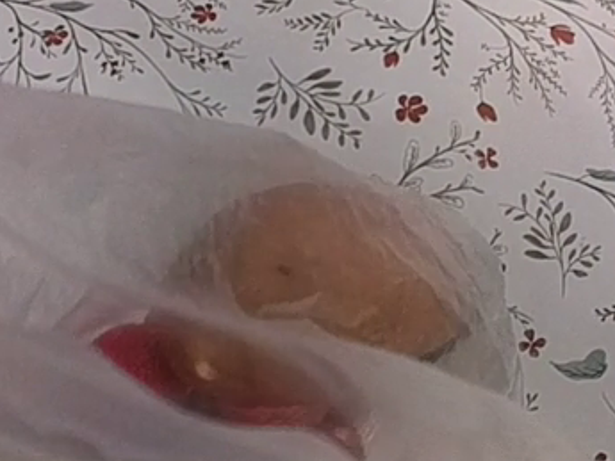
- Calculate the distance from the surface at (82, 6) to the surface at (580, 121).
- That's roughly 291 millimetres.
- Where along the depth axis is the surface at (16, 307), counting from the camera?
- About 268 millimetres from the camera.
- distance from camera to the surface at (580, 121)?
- The depth is 294 millimetres.
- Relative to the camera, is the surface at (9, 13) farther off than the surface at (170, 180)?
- Yes.
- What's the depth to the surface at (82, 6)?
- I'd say 332 millimetres.
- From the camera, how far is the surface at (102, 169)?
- 294 millimetres, roughly.
